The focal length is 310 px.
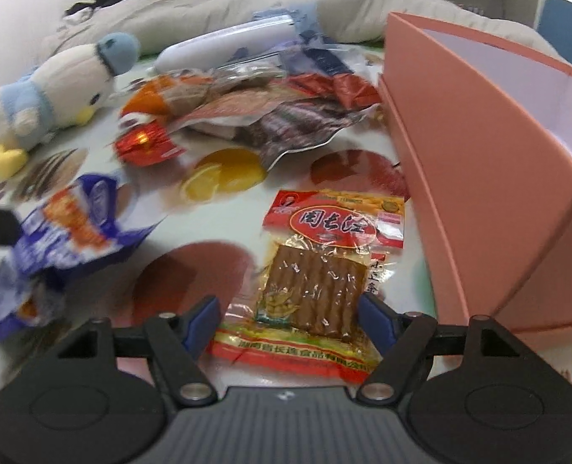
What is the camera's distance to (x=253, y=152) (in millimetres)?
278

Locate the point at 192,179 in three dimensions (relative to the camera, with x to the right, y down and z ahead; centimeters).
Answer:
(-7.9, -4.5, 25.3)

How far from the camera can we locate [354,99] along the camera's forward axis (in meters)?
0.299

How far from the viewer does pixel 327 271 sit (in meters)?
0.154

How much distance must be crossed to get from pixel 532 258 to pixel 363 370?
85mm

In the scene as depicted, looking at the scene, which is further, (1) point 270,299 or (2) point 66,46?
(2) point 66,46

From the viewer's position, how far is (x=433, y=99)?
0.585ft

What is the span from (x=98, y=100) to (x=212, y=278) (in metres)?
0.338

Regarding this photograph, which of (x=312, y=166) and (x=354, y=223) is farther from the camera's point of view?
(x=312, y=166)

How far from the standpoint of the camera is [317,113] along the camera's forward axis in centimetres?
27.3

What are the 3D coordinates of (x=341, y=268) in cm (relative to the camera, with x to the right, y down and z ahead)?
(2.8, 1.9, 15.6)

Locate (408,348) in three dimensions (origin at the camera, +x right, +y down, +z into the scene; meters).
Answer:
(0.032, 0.031, 0.073)

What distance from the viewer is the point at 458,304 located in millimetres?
135

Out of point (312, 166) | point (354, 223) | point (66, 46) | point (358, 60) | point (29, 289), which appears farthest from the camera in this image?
point (66, 46)

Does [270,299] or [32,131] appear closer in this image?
[270,299]

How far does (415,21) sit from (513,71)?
6.21 inches

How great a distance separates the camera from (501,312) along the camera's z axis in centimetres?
10.3

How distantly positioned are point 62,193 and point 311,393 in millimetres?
202

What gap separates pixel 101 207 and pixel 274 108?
6.43 inches

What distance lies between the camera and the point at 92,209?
186 mm

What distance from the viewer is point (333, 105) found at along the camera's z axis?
0.333 m

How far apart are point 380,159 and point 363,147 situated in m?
0.023

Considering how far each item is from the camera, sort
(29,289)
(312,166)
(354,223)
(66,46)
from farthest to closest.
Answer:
1. (66,46)
2. (312,166)
3. (354,223)
4. (29,289)
